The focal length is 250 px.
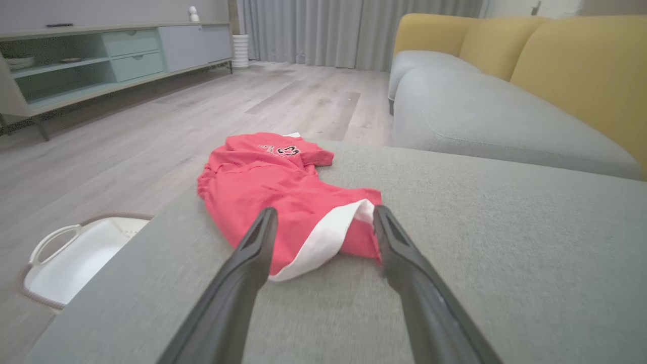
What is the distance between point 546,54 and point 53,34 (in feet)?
8.452

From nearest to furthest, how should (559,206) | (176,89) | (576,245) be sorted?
1. (576,245)
2. (559,206)
3. (176,89)

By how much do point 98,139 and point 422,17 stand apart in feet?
9.365

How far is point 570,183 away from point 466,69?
1.567m

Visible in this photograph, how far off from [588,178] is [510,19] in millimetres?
1784

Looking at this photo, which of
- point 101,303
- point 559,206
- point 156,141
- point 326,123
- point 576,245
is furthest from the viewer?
point 326,123

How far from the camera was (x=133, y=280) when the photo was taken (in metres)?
0.221

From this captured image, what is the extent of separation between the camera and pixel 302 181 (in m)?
0.315

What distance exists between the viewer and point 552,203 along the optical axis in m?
0.306

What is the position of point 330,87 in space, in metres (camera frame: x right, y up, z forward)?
(0.070, 1.063, 2.480)

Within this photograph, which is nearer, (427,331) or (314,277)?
(427,331)

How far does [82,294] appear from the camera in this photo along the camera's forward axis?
0.698 feet

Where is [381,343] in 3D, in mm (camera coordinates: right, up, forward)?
(42, -110, 178)

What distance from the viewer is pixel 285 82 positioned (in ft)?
8.468

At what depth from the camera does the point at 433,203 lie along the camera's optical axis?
300mm

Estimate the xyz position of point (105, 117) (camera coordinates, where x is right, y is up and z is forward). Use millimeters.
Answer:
(-1434, 498, 1579)

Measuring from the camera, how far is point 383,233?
91 mm

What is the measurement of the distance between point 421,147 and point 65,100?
1833 mm

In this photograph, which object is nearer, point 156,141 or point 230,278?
point 230,278

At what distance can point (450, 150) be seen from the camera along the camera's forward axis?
62.6 cm

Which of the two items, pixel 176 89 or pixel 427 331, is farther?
pixel 176 89

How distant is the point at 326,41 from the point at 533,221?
384.8 centimetres

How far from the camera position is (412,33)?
244.5 cm
